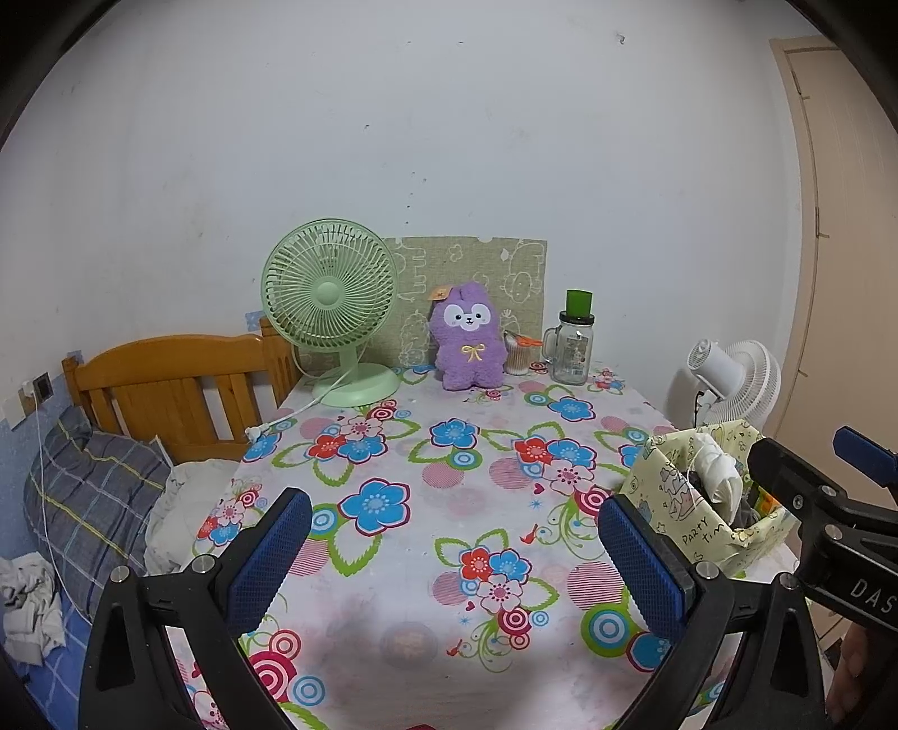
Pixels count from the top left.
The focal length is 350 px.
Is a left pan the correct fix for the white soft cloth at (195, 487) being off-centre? yes
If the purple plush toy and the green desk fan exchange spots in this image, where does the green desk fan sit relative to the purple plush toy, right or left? right
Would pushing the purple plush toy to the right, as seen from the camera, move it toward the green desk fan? no
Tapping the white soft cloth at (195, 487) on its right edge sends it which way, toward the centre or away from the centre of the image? away from the centre
